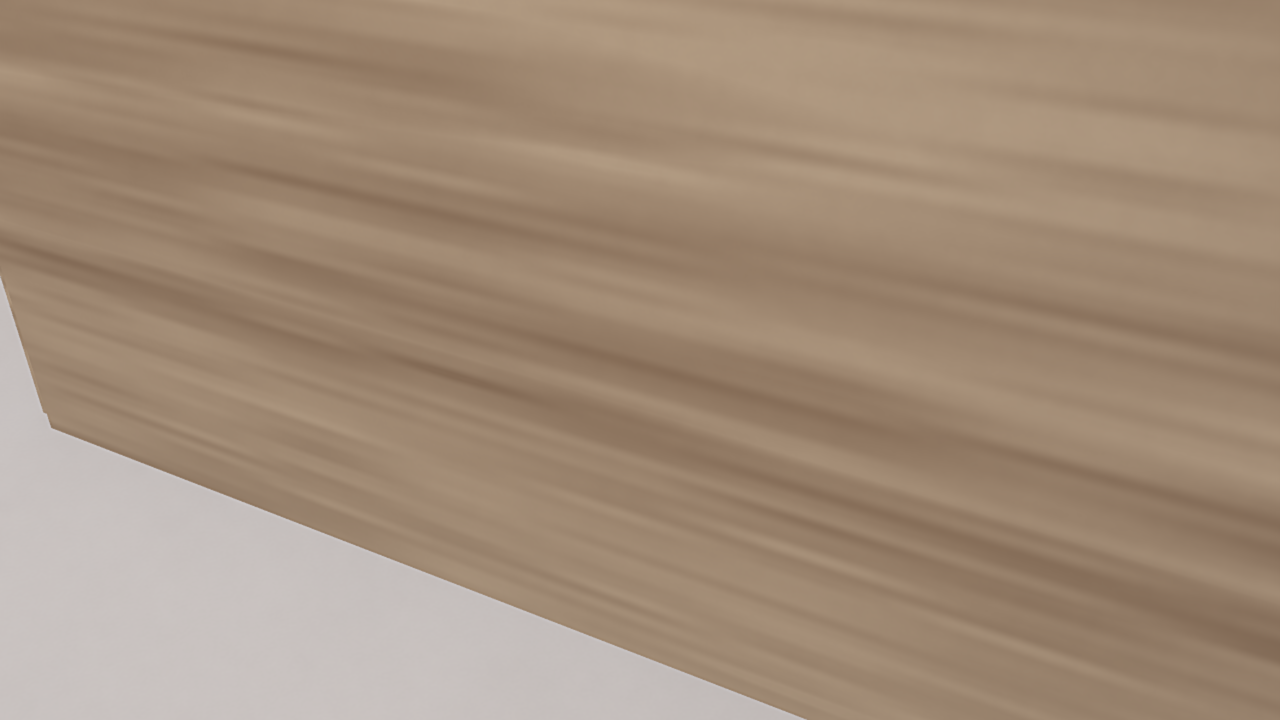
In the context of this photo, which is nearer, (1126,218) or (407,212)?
(1126,218)

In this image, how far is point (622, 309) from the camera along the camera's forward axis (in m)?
0.166

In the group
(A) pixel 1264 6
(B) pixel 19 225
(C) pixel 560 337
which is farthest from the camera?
(B) pixel 19 225

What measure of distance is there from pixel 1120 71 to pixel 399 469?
0.452 ft

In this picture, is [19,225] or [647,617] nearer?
[647,617]

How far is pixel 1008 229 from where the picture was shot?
0.133 m

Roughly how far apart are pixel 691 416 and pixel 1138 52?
7.8 cm

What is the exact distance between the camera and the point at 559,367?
177 mm

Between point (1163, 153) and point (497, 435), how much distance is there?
0.111 metres

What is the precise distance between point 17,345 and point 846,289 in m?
0.237

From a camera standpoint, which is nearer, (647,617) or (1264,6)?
(1264,6)

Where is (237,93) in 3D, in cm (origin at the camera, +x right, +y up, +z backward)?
(-6.5, 4.3, -18.4)

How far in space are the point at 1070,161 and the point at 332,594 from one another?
15.1cm

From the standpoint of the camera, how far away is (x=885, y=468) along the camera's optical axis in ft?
0.515

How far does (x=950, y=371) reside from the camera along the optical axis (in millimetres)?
145

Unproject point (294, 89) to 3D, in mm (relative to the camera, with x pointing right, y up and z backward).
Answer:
(-54, 42, -177)

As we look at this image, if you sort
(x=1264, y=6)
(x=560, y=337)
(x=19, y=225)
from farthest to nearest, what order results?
(x=19, y=225) → (x=560, y=337) → (x=1264, y=6)

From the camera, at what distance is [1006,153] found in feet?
0.425

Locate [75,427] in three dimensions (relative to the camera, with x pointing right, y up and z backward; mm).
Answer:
(-126, -15, -255)

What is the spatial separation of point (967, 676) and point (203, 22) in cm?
15.3

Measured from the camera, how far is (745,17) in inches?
5.40

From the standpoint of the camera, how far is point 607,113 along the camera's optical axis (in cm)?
15.2

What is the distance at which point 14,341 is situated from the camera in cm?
29.5
